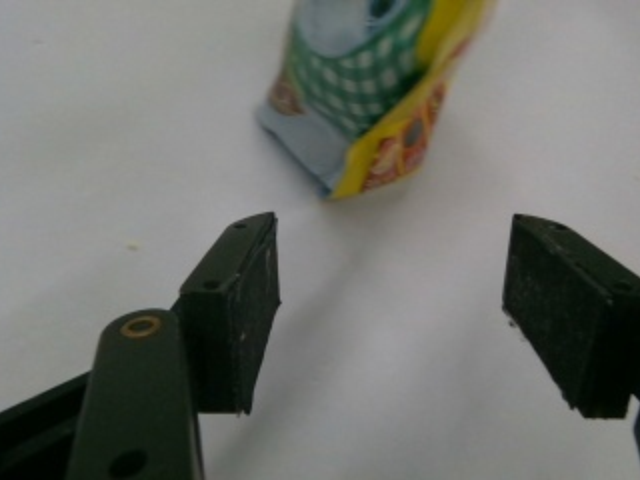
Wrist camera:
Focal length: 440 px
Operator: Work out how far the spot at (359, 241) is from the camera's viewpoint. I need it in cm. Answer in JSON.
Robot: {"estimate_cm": 17.0}
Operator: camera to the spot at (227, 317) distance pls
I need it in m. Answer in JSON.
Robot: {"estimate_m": 0.074}
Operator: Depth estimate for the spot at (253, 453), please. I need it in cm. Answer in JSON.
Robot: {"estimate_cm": 13.7}
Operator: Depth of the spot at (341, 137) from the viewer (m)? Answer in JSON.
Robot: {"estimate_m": 0.141}
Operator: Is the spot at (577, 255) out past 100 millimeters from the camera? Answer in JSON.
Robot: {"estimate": false}
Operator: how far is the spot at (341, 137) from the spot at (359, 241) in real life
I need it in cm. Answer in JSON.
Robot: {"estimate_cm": 4.5}
